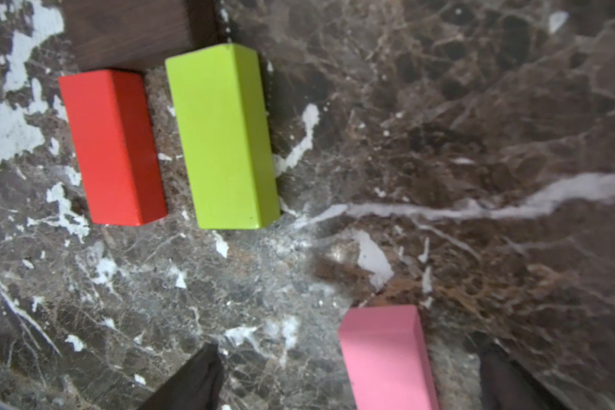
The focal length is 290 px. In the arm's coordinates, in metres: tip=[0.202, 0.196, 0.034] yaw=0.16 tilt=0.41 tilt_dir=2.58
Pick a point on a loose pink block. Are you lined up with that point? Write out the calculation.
Loose pink block: pixel (386, 375)
Spot straight below the gripper: (360, 339)
Error right in the image ~ 0.010 m
Error up in the image ~ -0.013 m
Image right, in the arm's axes = (cos(yaw), sin(yaw)) = (cos(0.16), sin(0.16)) = (0.987, 0.159)
Image up, in the arm's axes = (-sin(yaw), cos(yaw)) = (-0.159, 0.987)
Move = error right * image right + error up * image up = 0.010 * (0.987, 0.159) + (-0.013) * (-0.159, 0.987) = (0.012, -0.011) m
New position = tip + move = (0.202, 0.196) + (0.012, -0.011) = (0.214, 0.185) m
Length of the move = sqrt(0.012**2 + (-0.011)**2) = 0.016 m
Lined up (within 0.02 m)? 0.016 < 0.02, so yes
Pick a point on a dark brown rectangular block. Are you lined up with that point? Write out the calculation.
Dark brown rectangular block: pixel (138, 7)
Spot straight below the gripper: (360, 339)
Error right in the image ~ -0.081 m
Error up in the image ~ 0.108 m
Image right, in the arm's axes = (cos(yaw), sin(yaw)) = (cos(0.16), sin(0.16)) = (0.987, 0.159)
Image up, in the arm's axes = (-sin(yaw), cos(yaw)) = (-0.159, 0.987)
Move = error right * image right + error up * image up = -0.081 * (0.987, 0.159) + 0.108 * (-0.159, 0.987) = (-0.097, 0.094) m
New position = tip + move = (0.202, 0.196) + (-0.097, 0.094) = (0.105, 0.290) m
Length of the move = sqrt((-0.097)**2 + 0.094**2) = 0.135 m
Lined up (within 0.02 m)? 0.135 >= 0.02, so no
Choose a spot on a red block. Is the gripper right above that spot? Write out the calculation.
Red block: pixel (110, 146)
Spot straight below the gripper: (360, 339)
Error right in the image ~ -0.107 m
Error up in the image ~ 0.063 m
Image right, in the arm's axes = (cos(yaw), sin(yaw)) = (cos(0.16), sin(0.16)) = (0.987, 0.159)
Image up, in the arm's axes = (-sin(yaw), cos(yaw)) = (-0.159, 0.987)
Move = error right * image right + error up * image up = -0.107 * (0.987, 0.159) + 0.063 * (-0.159, 0.987) = (-0.116, 0.045) m
New position = tip + move = (0.202, 0.196) + (-0.116, 0.045) = (0.086, 0.241) m
Length of the move = sqrt((-0.116)**2 + 0.045**2) = 0.124 m
Lined up (within 0.02 m)? 0.124 >= 0.02, so no
